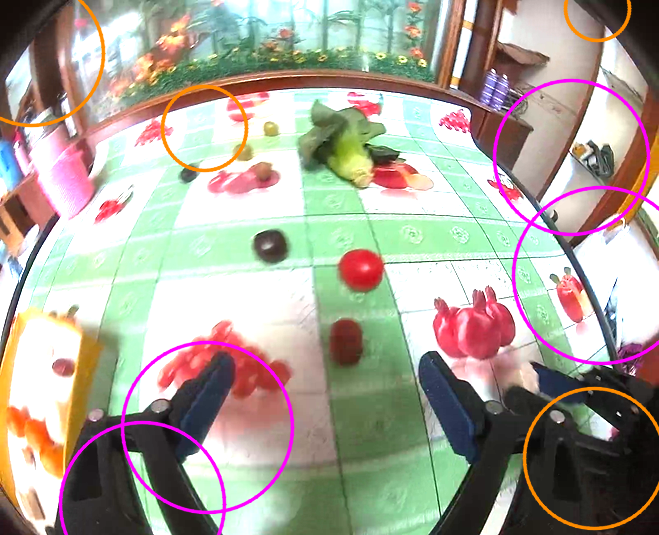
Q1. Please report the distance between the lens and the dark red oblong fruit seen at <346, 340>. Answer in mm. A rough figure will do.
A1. About 150 millimetres

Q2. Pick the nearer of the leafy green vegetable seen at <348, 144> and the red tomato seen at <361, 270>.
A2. The red tomato

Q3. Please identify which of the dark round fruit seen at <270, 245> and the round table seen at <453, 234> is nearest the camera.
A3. The dark round fruit

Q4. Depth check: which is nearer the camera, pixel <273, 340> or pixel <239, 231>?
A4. Pixel <273, 340>

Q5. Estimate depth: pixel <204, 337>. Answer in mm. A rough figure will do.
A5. About 160 millimetres

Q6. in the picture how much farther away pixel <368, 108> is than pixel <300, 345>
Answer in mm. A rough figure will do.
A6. About 196 millimetres

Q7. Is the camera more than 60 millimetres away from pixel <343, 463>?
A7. Yes

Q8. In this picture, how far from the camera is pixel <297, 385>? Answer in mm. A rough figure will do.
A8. About 148 millimetres

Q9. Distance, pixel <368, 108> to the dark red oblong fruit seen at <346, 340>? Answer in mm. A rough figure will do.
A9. About 401 millimetres

